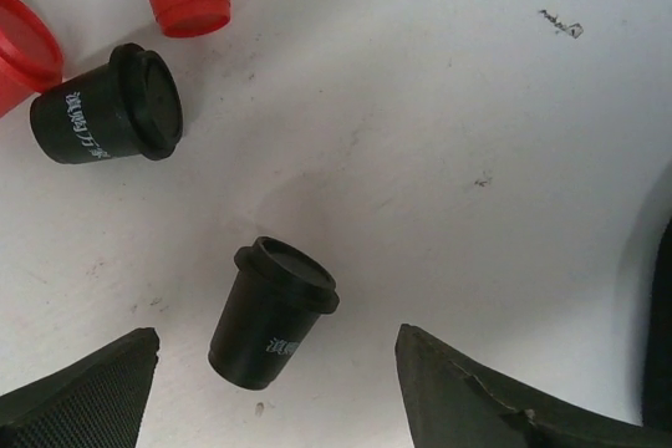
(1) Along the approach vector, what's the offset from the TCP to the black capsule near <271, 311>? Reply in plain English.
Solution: Along where the gripper points, the separation between its tips and the black capsule near <271, 311> is 0.7 cm.
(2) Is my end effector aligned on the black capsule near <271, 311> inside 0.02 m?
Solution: Yes.
